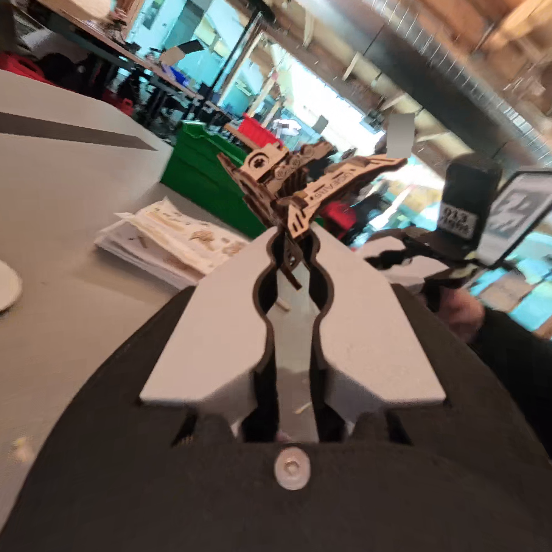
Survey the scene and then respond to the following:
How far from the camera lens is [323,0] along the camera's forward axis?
3485 mm

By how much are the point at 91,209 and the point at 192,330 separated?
0.964 ft

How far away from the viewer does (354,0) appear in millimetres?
3422

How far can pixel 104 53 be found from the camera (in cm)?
216.1

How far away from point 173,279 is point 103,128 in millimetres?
430

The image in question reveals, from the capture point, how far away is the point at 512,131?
3414mm

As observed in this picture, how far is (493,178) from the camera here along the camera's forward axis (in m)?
0.25

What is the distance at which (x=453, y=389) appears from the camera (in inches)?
2.53

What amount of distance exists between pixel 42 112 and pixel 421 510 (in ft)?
1.93

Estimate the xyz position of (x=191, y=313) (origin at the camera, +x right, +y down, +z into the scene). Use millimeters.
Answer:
(-23, 10, 87)

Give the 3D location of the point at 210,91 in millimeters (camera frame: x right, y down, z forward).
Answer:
(-761, -2181, 3488)

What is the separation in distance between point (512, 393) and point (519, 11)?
4.27m

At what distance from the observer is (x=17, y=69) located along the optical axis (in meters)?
2.04

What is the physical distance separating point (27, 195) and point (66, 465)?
11.54 inches

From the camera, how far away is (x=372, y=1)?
120.43 inches

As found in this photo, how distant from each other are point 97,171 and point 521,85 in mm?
4862

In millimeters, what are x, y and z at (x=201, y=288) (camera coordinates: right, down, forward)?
(-22, 3, 95)

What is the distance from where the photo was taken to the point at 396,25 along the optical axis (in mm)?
3128
